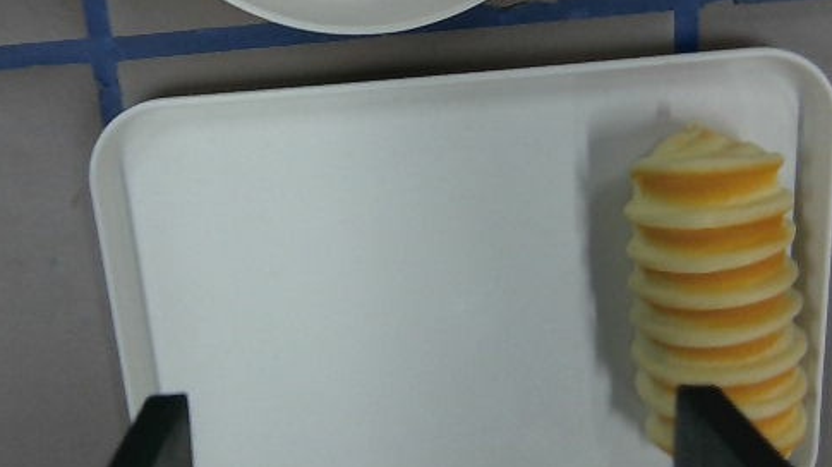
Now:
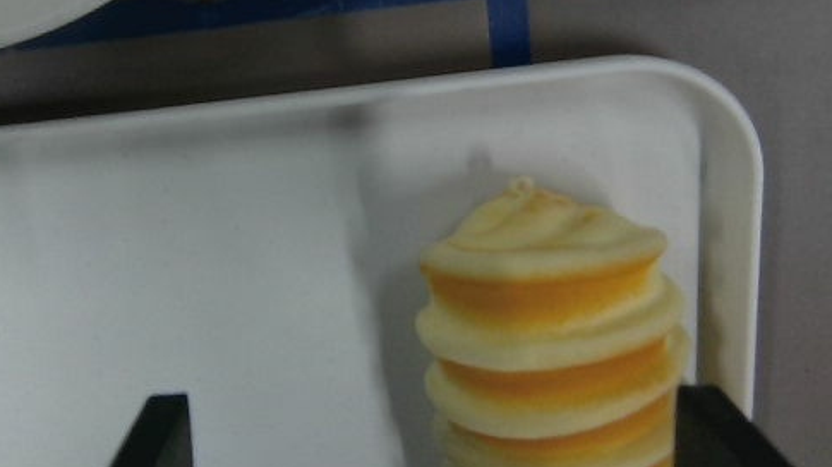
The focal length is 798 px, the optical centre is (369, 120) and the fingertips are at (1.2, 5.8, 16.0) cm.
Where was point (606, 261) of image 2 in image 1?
[754, 163]
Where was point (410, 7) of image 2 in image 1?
[628, 15]
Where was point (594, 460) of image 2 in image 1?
[741, 290]
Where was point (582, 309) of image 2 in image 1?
[738, 192]
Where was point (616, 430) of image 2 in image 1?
[757, 268]
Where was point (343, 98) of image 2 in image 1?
[590, 68]
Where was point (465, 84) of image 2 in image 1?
[660, 62]
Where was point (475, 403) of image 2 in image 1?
[667, 253]
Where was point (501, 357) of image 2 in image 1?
[689, 220]
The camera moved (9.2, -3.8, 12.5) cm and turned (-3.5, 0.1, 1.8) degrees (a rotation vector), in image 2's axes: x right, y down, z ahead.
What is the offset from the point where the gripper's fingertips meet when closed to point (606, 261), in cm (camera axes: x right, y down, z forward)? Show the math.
In image 1: (754, 163)
Lens distortion: small
Without the rotation = (754, 163) rotated by (3.5, -0.1, -1.8) degrees = (752, 102)
Disparity in y = 102 − 261 = -159 px
Pixels from centre = 102 − 120 = -18 px
Depth = (focal length × move down − pixels from centre × move ahead) / disparity = (798 × (-3.8) − (-18) × 12.5) / (-159) = (-3032.4 − (-225)) / (-159) = -2807.4 / (-159) = 17.7 cm
Right of the camera = (x − centre x) × depth / focal length = (606 − 369) × 17.7 / 798 = 5.3 cm
Down from the camera = (y − centre y) × depth / focal length = (261 − 120) × 17.7 / 798 = 3.1 cm
From the fingertips = (right, down, depth) − fingertips = (5.3, 3.1, 17.7) − (1.2, 5.8, 16.0) = (4.1, -2.7, 1.7) cm
Between the fingers? no
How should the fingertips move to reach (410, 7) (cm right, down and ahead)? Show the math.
In image 1: (628, 15)
Lens distortion: small
Without the rotation = (628, 15) rotated by (3.5, -0.1, -1.8) degrees = (625, -43)
Disparity in x = 625 − 410 = 215 px
Pixels from centre = 625 − 369 = 256 px
Depth = (focal length × move right − pixels from centre × move ahead) / disparity = (798 × 9.2 − 256 × 12.5) / 215 = (7341.6 − 3200) / 215 = 4141.6 / 215 = 19.3 cm
Right of the camera = (x − centre x) × depth / focal length = (410 − 369) × 19.3 / 798 = 1.0 cm
Down from the camera = (y − centre y) × depth / focal length = (7 − 120) × 19.3 / 798 = -2.7 cm
From the fingertips = (right, down, depth) − fingertips = (1.0, -2.7, 19.3) − (1.2, 5.8, 16.0) = (-0.2, -8.5, 3.3) cm
Between the fingers? no
